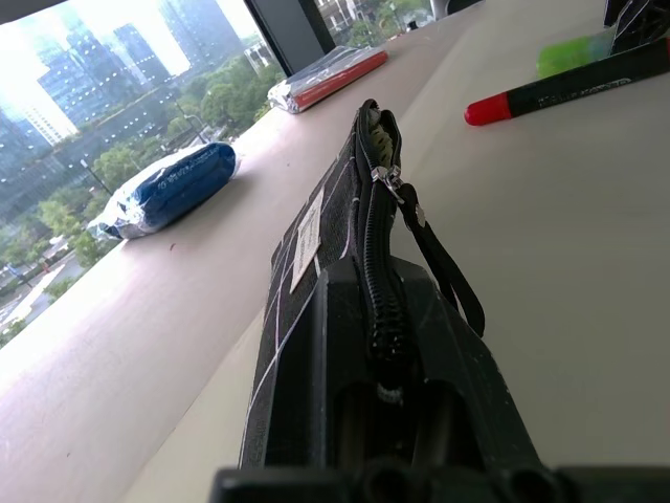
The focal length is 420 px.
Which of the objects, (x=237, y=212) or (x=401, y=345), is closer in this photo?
(x=401, y=345)

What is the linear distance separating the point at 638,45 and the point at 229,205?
377 mm

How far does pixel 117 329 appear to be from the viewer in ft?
1.128

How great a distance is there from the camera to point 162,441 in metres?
0.209

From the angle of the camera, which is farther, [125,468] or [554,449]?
[125,468]

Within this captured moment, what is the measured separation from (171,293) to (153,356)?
7.9 centimetres

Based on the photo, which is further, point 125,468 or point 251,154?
point 251,154

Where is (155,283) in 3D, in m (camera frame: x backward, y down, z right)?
(-0.384, 0.027, -0.166)

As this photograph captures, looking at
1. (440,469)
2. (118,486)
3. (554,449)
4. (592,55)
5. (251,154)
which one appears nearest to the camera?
(440,469)

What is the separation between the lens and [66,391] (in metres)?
0.299

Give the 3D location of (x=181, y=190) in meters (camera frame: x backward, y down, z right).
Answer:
(-0.495, -0.077, -0.183)

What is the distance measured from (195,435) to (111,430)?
0.232 ft

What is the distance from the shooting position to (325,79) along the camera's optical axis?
2.017 ft

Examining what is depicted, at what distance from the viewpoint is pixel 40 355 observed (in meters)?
0.386

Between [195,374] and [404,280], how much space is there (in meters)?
0.196

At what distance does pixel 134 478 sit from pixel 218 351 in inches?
2.93

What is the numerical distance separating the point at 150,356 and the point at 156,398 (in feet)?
0.161

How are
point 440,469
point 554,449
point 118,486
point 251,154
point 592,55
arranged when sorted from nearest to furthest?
point 440,469 → point 554,449 → point 118,486 → point 592,55 → point 251,154

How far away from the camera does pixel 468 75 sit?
39.5cm

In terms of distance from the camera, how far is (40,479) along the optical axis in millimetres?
233

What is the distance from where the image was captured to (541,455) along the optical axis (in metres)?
0.120

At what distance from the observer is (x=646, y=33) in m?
0.270

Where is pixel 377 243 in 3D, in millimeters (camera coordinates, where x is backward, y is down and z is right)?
(-86, -2, 9)
